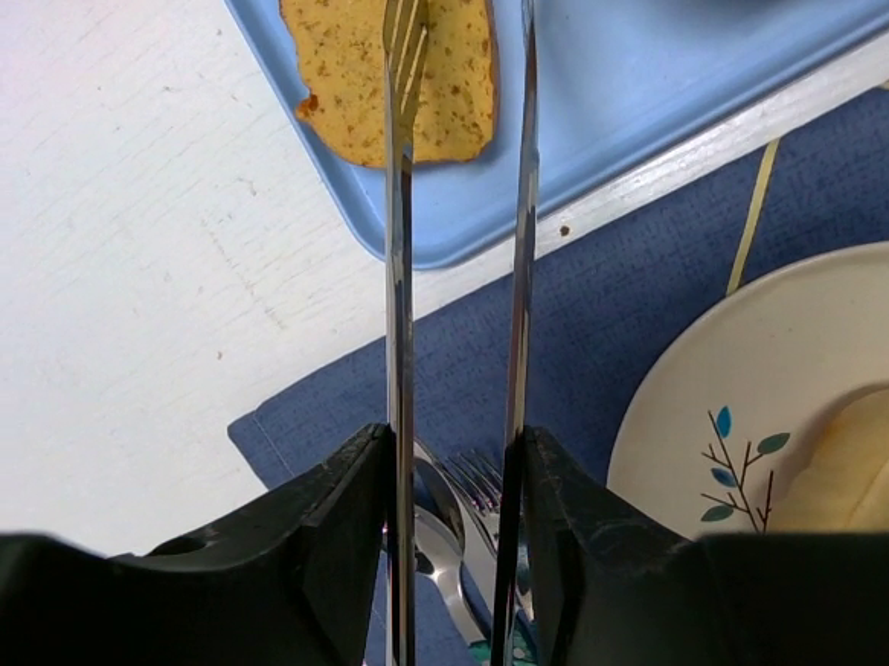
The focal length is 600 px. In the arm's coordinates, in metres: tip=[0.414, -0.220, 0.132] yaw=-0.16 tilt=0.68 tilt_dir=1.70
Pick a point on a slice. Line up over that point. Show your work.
Slice: at (337, 34)
Spot straight below the gripper: (525, 349)
Gap right in the image ≈ -0.068 m
Gap up in the image ≈ 0.121 m
Image right, in the arm's axes = (cos(yaw), sin(yaw)) = (cos(-0.16), sin(-0.16)) = (0.987, -0.159)
Image up, in the arm's axes = (-sin(yaw), cos(yaw)) = (0.159, 0.987)
Move = gap right · image right + gap up · image up = -0.068 · (0.987, -0.159) + 0.121 · (0.159, 0.987) = (-0.048, 0.130) m
New position = tip + move = (0.414, -0.220) + (-0.048, 0.130) = (0.366, -0.090) m
Length of the move = √((-0.048)² + 0.130²) = 0.139 m
Lined up to begin with (within 0.02 m)? 0.139 ≥ 0.02, so no
